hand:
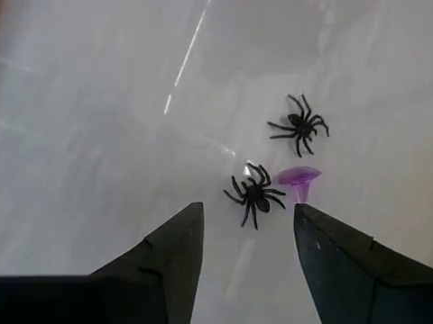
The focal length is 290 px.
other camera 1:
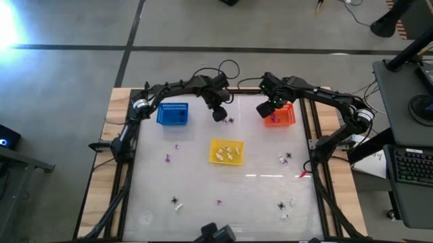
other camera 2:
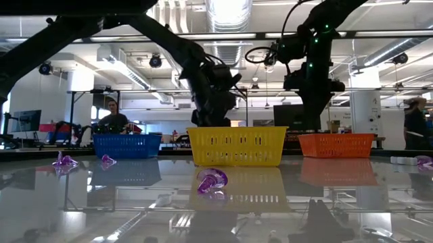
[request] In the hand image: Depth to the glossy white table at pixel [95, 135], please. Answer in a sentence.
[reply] The distance between the camera and the glossy white table at pixel [95, 135] comes out to 14.1 centimeters.
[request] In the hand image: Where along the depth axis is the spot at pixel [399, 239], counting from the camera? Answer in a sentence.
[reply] The spot at pixel [399, 239] has a depth from the camera of 17.1 centimeters.
